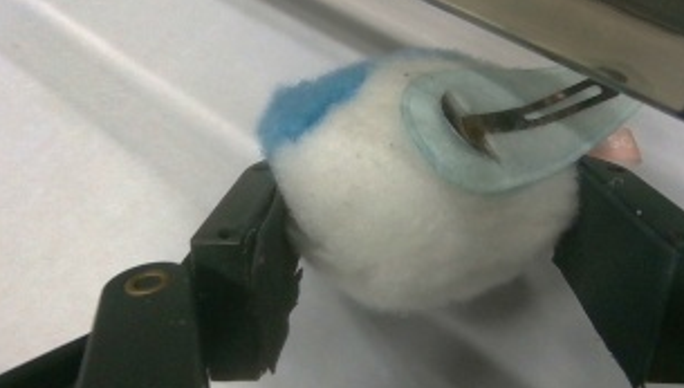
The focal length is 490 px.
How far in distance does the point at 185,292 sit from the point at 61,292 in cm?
8.7

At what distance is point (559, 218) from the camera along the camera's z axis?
8.0 centimetres

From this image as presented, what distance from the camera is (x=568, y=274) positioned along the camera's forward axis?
90 mm

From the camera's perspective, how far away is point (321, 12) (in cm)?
16.0

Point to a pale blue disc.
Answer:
(514,126)

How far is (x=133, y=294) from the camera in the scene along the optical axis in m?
0.066

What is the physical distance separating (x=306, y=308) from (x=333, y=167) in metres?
0.059

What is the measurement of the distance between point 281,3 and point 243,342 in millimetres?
126

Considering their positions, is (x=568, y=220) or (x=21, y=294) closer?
(x=568, y=220)

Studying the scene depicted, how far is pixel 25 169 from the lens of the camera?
152 mm

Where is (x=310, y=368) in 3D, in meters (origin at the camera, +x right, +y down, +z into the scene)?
(-0.007, 0.041, 0.117)

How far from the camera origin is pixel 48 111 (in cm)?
16.0

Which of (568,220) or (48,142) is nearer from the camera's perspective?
(568,220)

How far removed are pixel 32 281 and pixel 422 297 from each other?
111mm

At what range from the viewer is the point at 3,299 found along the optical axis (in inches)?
5.34

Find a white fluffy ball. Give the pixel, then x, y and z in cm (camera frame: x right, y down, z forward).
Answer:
(413, 205), at (1.1, 0.2, 7.2)

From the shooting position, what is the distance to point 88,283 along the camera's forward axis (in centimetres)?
13.4

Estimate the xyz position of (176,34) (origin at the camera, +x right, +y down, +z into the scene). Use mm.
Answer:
(-55, -54, 166)

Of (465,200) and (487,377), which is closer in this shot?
(465,200)
